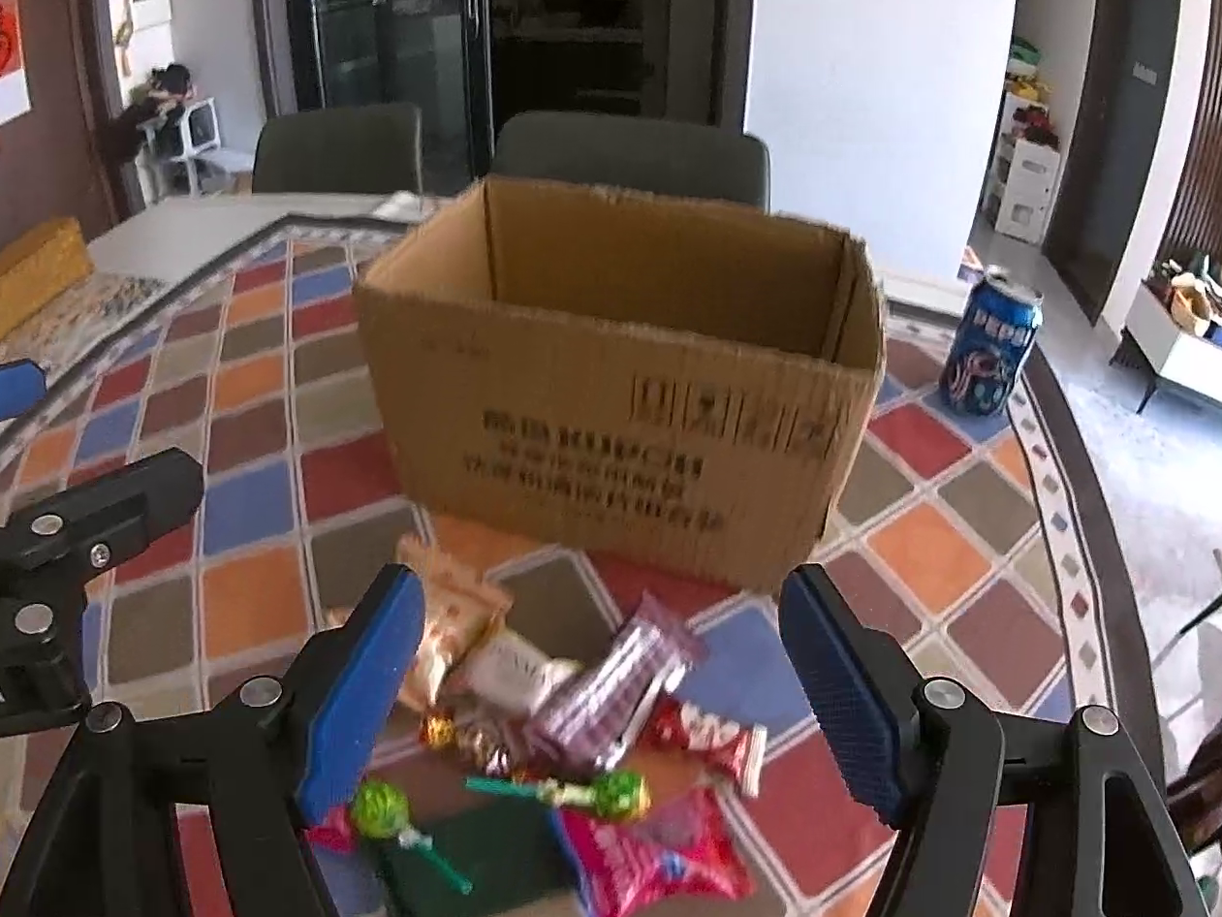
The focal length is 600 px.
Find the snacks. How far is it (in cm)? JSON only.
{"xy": [594, 730], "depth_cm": 22.7}
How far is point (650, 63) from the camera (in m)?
1.46
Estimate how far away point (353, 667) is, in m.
0.08
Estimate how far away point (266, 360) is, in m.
0.47
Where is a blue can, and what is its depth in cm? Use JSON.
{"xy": [988, 347], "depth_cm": 37.4}
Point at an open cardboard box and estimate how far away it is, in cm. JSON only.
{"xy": [623, 400], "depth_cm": 23.9}
